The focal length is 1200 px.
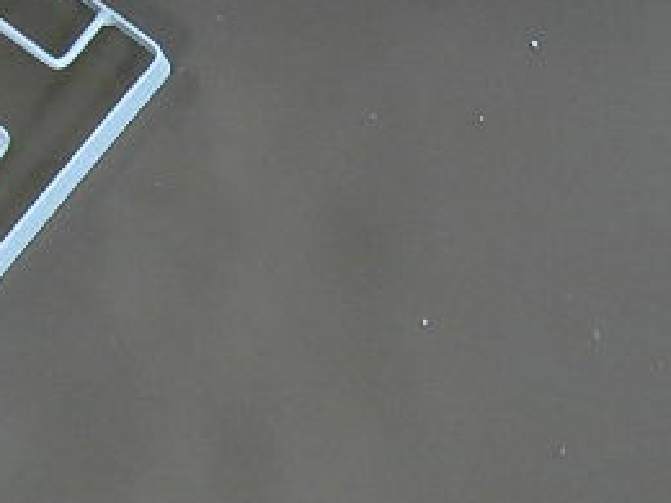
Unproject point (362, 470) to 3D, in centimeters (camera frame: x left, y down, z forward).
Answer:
(-0.9, 7.4, 40.5)

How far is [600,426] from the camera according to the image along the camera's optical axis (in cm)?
40.0

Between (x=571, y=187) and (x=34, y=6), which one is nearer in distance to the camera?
(x=571, y=187)

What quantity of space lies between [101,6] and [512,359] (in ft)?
0.618

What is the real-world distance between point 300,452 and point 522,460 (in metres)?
0.075

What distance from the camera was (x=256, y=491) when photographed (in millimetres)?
407

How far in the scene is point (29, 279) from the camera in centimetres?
43.0

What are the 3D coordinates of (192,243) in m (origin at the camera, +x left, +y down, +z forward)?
(0.049, -0.002, 0.428)

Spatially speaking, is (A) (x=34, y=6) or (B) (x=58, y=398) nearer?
(B) (x=58, y=398)

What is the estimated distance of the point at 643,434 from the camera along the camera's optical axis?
39.8cm

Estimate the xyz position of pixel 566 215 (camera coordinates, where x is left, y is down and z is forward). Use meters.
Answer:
(-0.081, -0.013, 0.418)

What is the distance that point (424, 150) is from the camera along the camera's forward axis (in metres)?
0.428

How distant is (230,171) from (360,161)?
0.148 ft

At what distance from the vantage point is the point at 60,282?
429mm

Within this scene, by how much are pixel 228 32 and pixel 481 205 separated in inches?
4.33

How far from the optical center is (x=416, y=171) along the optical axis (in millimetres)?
426

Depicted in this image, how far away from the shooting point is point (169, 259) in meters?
0.427

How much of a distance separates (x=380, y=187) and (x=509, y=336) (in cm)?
7.0

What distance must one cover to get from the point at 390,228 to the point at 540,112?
0.068 meters

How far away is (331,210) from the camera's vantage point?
0.426m
